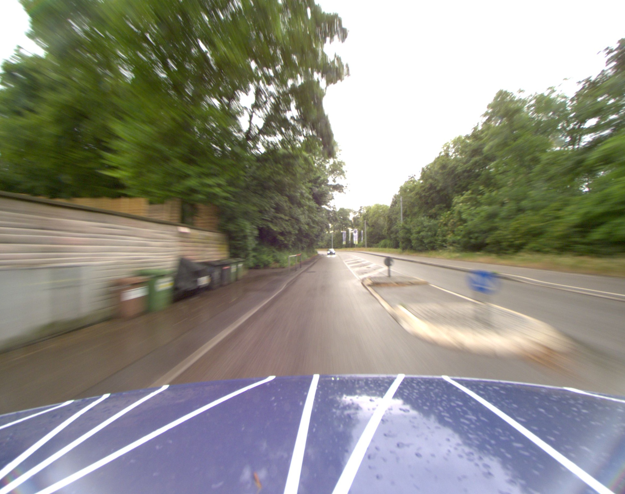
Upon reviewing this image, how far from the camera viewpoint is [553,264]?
11.6m

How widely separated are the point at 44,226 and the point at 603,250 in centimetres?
2001

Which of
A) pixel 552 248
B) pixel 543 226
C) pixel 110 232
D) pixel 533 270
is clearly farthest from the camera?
pixel 543 226

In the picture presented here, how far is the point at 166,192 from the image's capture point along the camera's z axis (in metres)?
9.13

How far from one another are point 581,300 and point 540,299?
0.88m

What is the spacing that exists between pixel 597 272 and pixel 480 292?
9.85m

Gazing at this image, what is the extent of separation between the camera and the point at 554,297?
7.57 meters

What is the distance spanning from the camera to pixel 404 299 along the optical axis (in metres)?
7.88

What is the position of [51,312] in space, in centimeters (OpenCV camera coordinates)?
(-455, 114, 446)

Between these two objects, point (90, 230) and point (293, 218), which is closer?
point (90, 230)

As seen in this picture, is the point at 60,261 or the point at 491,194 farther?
the point at 491,194

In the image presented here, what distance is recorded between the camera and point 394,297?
8226mm

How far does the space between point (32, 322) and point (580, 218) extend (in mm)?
17870

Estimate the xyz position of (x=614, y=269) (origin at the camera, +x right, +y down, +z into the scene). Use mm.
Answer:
(11455, 850, 9283)

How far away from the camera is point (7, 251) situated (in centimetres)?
391

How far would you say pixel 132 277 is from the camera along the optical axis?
6.27 m

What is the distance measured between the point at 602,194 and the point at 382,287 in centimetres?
1165

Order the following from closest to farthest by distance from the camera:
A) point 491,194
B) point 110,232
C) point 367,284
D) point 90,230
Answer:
point 90,230 < point 110,232 < point 367,284 < point 491,194

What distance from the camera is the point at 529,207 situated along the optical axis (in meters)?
15.6

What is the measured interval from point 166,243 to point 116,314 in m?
2.66

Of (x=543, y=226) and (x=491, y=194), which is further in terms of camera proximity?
(x=491, y=194)

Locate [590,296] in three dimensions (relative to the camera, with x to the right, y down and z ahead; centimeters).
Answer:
(821, 147, 725)

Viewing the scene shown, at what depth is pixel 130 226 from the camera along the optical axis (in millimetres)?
6301
